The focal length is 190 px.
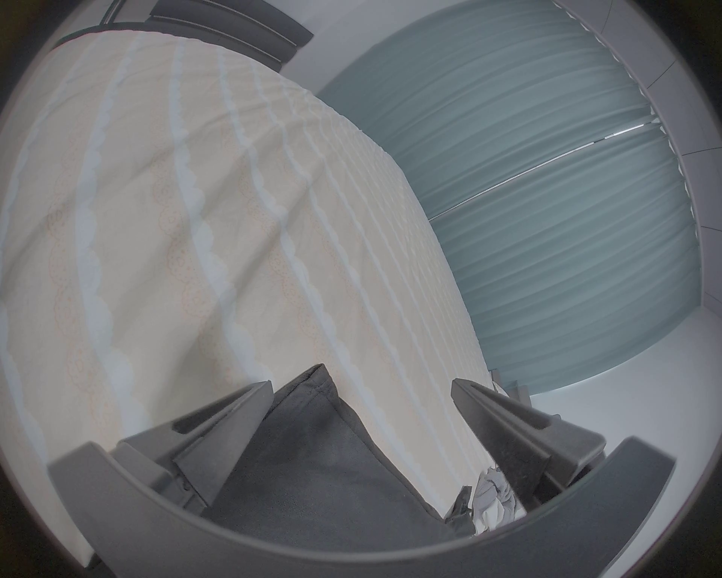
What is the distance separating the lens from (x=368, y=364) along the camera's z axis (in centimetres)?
20.7

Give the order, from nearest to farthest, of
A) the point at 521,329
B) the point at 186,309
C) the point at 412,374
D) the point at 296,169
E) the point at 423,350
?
the point at 186,309 < the point at 296,169 < the point at 412,374 < the point at 423,350 < the point at 521,329

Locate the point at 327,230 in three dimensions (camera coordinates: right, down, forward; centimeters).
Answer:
(-4.0, -7.3, 23.4)

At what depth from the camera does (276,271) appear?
6.11 inches

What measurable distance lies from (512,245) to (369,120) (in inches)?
58.95

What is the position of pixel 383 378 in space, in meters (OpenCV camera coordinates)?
(0.027, 0.106, 0.219)

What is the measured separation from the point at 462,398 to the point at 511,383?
77.37 inches

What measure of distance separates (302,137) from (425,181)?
1282 millimetres

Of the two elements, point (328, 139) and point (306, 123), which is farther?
point (328, 139)

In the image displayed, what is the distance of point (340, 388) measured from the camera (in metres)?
0.164

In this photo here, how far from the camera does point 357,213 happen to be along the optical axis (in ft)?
1.054

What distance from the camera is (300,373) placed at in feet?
0.459

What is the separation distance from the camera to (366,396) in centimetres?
18.5

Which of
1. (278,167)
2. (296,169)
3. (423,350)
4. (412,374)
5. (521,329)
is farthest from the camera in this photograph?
(521,329)

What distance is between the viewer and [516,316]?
120.0 centimetres

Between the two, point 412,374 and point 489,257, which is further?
point 489,257

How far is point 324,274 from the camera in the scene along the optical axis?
20.3cm

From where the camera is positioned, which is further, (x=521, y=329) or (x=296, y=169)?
(x=521, y=329)

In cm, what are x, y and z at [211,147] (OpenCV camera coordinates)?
(-13.9, -13.2, 12.9)

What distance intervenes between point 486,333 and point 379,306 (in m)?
1.475

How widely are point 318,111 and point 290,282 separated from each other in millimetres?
478

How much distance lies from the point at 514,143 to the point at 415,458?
169.3 centimetres

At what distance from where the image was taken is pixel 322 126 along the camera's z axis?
1.153 feet
